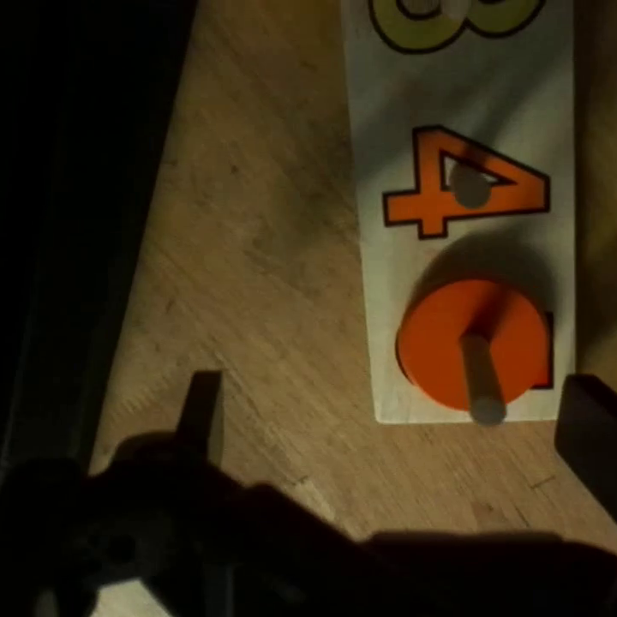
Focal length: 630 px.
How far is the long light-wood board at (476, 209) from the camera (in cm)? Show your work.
Real size ≈ 5.5 cm
Edges: (358, 211), (574, 209)
Size in pixels = √((574 − 358)² + (211 − 209)²) = 216 px
Distance from the camera = focal length × real size / size in pixels = 630 × 5.5 / 216 = 16.0 cm
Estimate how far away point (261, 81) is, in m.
0.17
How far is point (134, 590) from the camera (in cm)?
23.2
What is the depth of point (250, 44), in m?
0.17
